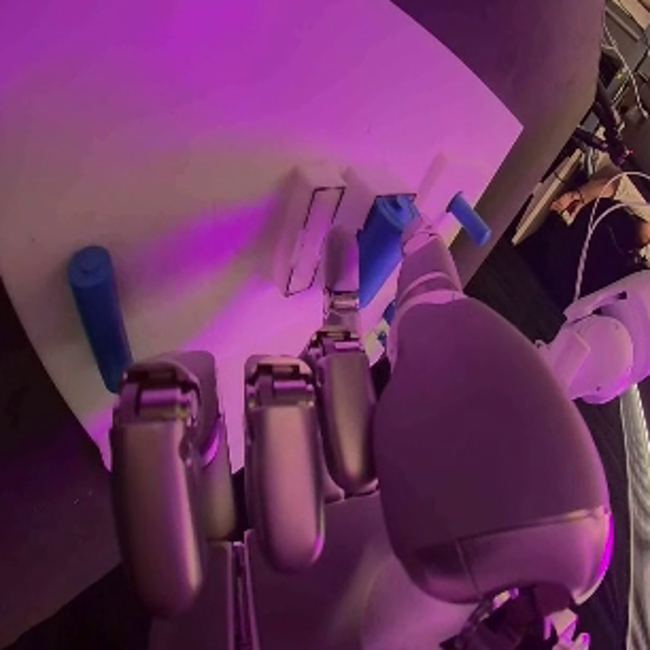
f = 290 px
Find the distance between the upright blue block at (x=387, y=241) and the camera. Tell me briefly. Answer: Close to 0.140 meters.
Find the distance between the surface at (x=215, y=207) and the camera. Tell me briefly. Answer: Close to 0.104 meters.
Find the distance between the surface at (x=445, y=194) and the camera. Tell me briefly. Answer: Close to 0.211 meters.
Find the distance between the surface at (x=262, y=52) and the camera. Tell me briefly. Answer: Close to 0.075 meters.
